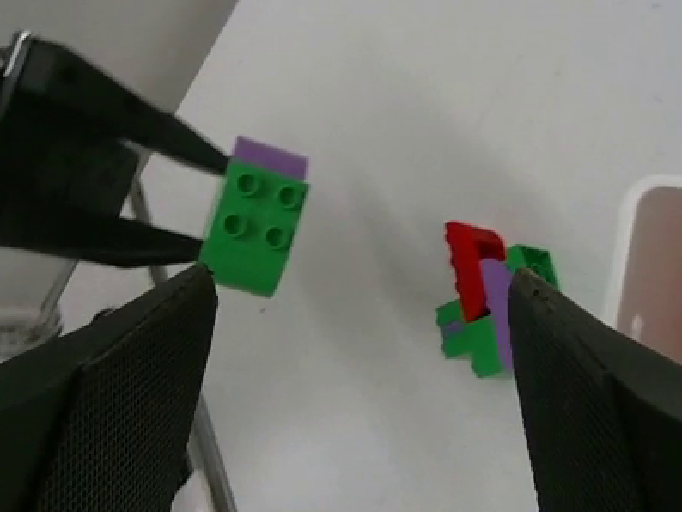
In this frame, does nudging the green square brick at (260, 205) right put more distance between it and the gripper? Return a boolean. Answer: False
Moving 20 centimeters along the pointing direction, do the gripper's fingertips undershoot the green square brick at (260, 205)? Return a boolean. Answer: False
